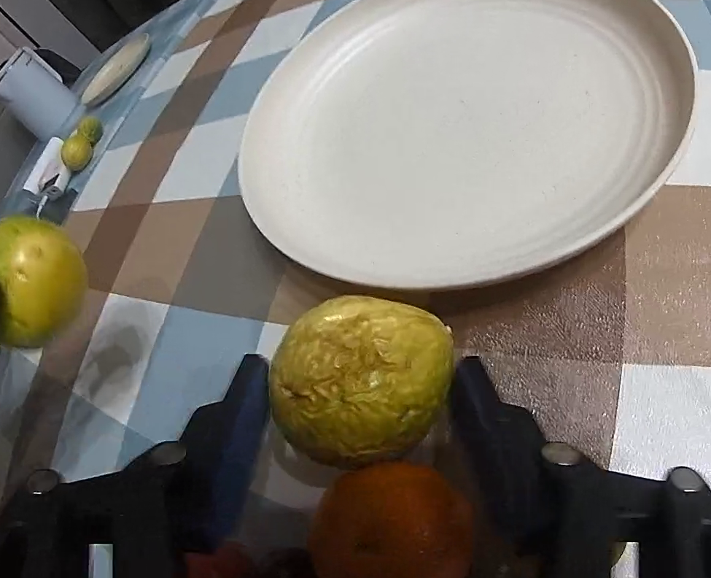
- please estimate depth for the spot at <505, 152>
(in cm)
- 15.9 cm
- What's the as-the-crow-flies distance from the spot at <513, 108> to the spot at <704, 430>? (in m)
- 0.140 m
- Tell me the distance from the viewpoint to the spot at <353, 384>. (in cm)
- 10.2 cm
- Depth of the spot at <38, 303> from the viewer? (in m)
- 0.119 m
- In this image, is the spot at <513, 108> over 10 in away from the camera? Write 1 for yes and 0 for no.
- 0
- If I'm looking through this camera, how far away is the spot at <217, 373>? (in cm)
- 17.9 cm
